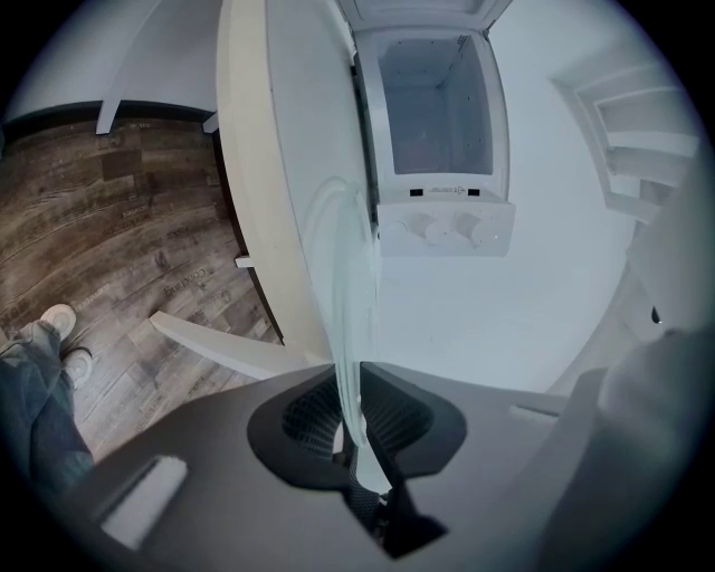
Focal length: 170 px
(1) Going by depth from the camera, is point 385,239 the nearer one relative to point 257,333?
Solution: Yep
(2) Out of point 227,230 and point 480,156, which one is the farther away? Tell me briefly.
Solution: It would be point 227,230.
(3) Along the viewing direction, how far away is point 501,206? Tell me briefly.
Solution: It's 20.5 centimetres away.
(4) What's the distance from my viewpoint to point 451,164? Tell me briefly.
Solution: 21.9 centimetres from the camera.
(5) What's the range from the camera to point 393,180? Tell me briefly.
Solution: Close to 25.1 centimetres.
